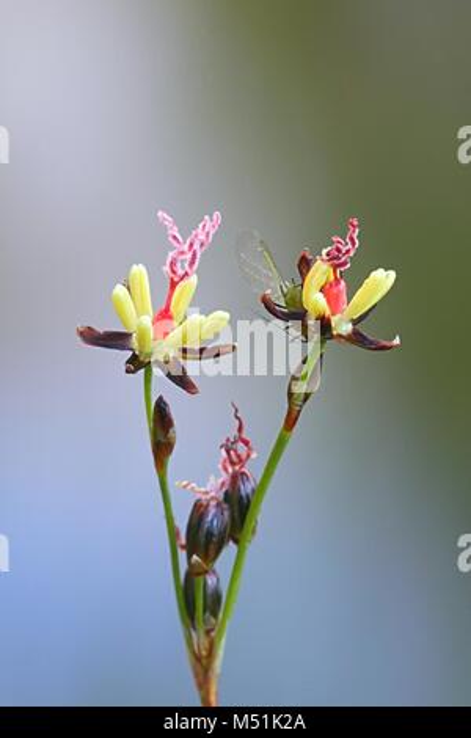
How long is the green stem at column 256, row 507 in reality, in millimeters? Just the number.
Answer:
14
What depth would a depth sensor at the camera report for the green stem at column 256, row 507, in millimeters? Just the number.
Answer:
41
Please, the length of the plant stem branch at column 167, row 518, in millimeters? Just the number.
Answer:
12
